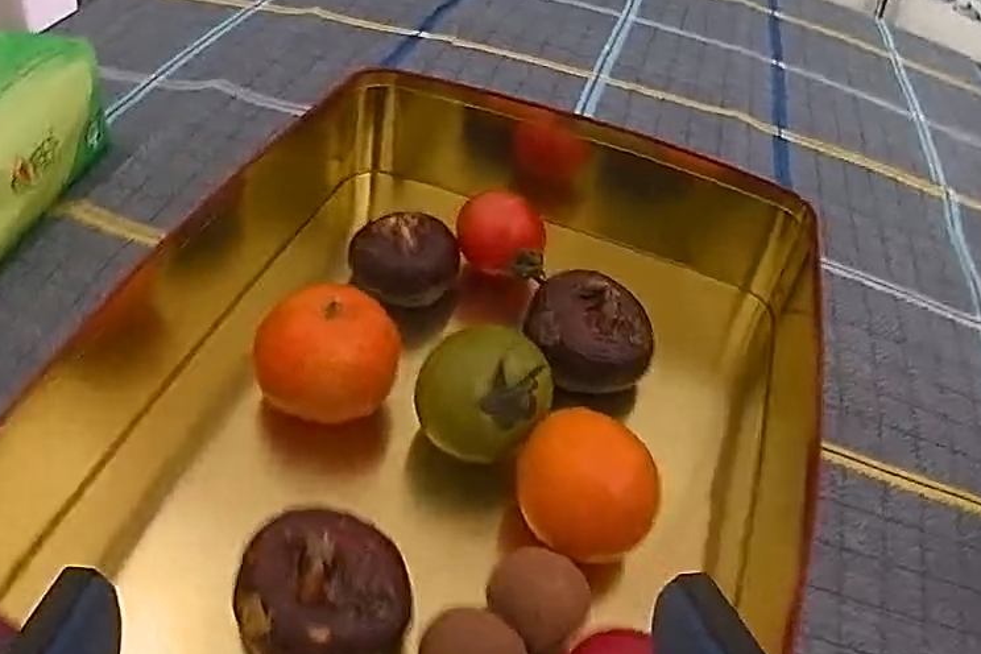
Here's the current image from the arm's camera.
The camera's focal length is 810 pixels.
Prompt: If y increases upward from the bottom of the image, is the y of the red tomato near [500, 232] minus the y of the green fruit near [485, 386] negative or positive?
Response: positive

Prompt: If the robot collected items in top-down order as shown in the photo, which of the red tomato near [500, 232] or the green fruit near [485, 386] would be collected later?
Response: the green fruit

